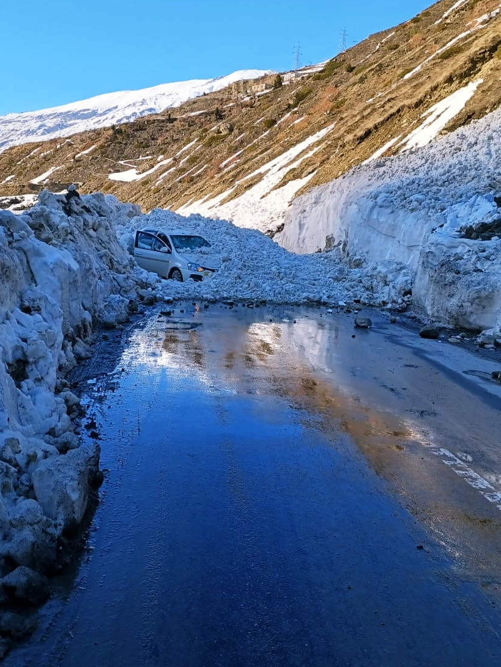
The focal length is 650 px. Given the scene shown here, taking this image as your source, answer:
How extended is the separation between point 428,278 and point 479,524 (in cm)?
1056

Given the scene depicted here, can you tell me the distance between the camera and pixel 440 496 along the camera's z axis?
16.6 ft

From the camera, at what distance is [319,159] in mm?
34589

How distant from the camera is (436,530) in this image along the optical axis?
455 centimetres

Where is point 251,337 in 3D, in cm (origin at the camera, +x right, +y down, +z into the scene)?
(2, 6, 1157)

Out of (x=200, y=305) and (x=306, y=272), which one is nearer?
(x=200, y=305)

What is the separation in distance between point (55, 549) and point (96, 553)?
9.7 inches

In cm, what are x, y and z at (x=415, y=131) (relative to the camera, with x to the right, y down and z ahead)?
(696, -856, 2706)

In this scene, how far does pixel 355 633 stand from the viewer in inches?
136

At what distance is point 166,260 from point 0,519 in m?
15.2

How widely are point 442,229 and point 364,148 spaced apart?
15374 mm

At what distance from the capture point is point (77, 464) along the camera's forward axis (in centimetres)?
477

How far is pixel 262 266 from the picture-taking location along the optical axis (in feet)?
64.3

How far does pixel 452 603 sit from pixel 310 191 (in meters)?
28.1

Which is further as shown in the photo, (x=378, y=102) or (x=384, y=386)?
(x=378, y=102)

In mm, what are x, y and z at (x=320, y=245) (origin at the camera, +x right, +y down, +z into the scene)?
(2895, -3694, 26908)

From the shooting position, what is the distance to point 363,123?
34107 mm

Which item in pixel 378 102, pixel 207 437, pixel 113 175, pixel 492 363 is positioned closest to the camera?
pixel 207 437

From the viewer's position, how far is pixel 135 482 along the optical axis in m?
5.14

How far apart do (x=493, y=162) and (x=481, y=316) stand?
8.32 metres

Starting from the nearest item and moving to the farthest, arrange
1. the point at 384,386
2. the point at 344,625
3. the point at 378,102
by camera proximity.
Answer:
1. the point at 344,625
2. the point at 384,386
3. the point at 378,102

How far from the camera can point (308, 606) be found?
365cm

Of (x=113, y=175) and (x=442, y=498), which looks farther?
(x=113, y=175)
